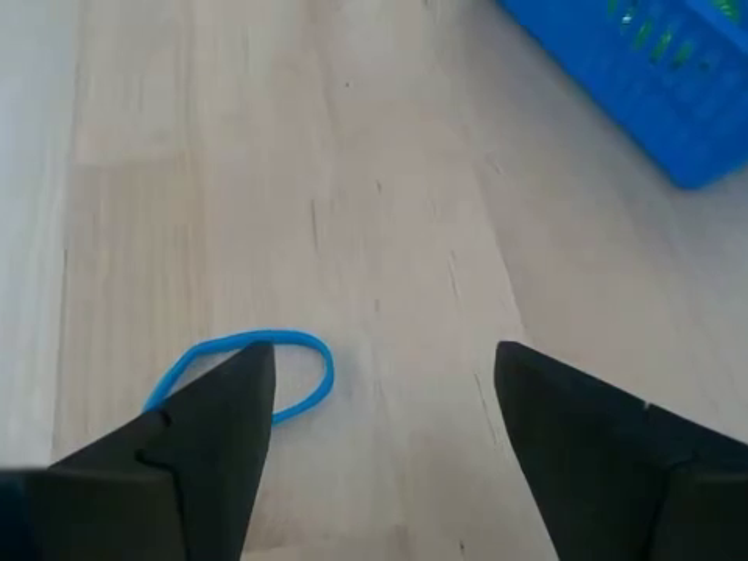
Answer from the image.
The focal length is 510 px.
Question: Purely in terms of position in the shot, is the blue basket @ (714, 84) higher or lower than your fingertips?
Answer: higher

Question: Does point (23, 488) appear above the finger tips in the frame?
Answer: no

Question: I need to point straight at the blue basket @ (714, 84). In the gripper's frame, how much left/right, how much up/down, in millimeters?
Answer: right by 90 mm, up by 57 mm

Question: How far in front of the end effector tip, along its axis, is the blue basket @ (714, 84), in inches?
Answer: about 2.0 in

